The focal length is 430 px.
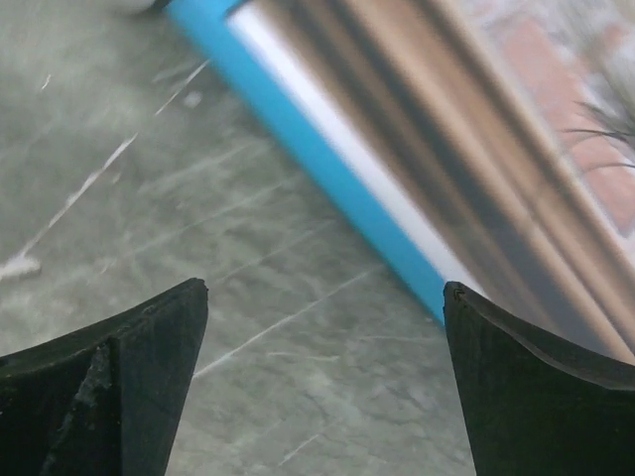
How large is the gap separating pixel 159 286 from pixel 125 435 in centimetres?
16.0

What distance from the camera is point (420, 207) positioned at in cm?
28.1

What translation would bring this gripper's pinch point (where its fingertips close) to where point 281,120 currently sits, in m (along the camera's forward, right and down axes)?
(0.097, -0.023, -0.085)

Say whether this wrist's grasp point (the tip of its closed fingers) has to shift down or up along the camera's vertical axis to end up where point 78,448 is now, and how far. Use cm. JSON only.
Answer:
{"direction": "down", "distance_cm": 2.0}

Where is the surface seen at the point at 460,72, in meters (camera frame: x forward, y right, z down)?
(0.286, 0.097, -0.112)

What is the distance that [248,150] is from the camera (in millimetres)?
256

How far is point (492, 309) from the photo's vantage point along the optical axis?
109mm

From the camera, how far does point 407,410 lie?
287 mm

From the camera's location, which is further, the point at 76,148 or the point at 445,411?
the point at 445,411

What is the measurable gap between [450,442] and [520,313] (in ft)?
0.341

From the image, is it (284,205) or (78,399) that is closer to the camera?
(78,399)

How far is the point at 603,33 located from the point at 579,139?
0.084 m

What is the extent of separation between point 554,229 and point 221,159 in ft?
0.789

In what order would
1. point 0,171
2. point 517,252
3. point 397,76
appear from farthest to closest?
point 517,252 → point 397,76 → point 0,171

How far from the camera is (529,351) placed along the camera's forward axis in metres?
0.081

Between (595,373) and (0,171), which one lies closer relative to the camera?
(595,373)

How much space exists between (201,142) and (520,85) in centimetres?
22.2

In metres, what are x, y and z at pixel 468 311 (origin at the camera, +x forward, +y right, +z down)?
(0.116, 0.041, 0.020)

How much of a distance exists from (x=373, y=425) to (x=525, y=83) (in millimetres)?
260

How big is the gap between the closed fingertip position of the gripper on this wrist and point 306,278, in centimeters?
11.8

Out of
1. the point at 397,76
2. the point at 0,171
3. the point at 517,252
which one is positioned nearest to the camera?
the point at 0,171

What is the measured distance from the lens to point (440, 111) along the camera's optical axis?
283mm

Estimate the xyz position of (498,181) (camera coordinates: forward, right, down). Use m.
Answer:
(0.296, 0.128, -0.039)

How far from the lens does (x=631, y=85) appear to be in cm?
32.0

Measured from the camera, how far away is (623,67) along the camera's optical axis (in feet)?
1.041

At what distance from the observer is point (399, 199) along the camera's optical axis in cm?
27.6

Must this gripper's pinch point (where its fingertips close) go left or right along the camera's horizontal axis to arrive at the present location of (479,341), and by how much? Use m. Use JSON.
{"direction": "right", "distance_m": 0.039}
